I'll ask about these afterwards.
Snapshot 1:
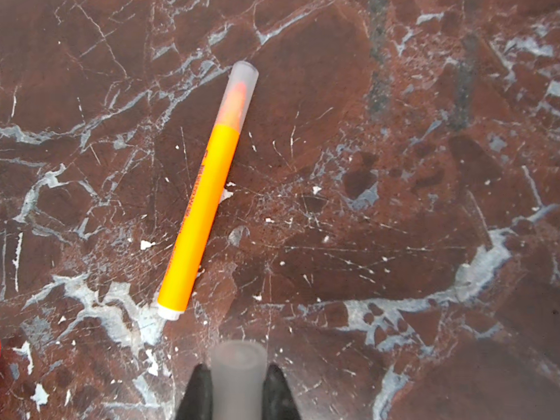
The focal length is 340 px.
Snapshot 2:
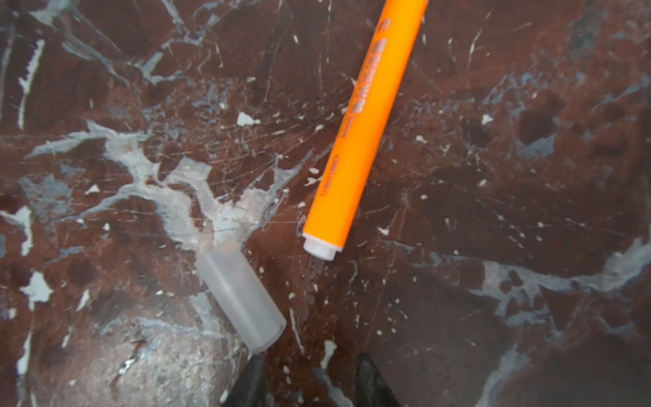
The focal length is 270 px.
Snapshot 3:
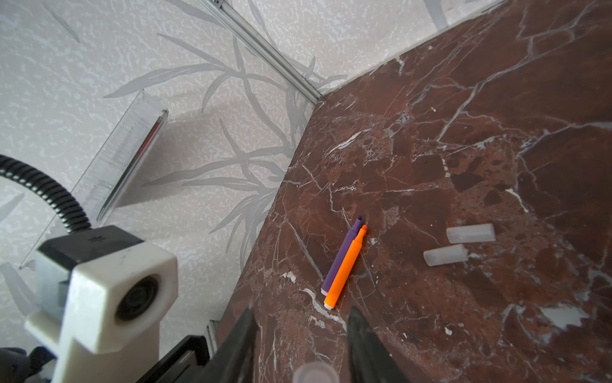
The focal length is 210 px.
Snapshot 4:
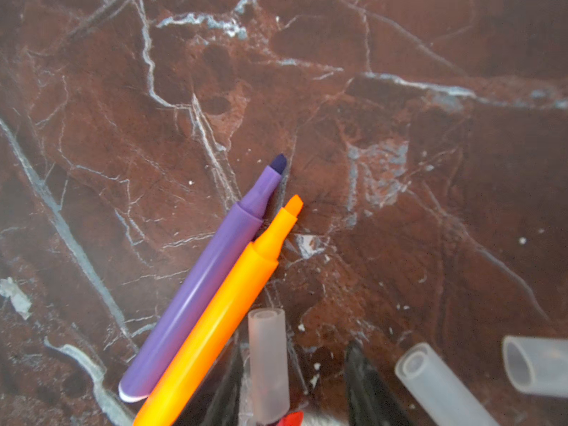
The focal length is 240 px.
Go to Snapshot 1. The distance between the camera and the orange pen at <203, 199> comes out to 0.176 meters.
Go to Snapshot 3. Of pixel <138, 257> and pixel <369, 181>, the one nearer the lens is pixel <138, 257>.
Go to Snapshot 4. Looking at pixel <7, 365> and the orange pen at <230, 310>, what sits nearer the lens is the orange pen at <230, 310>.
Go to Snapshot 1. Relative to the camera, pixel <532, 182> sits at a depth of 0.189 meters.
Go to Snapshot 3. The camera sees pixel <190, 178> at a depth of 0.578 meters.
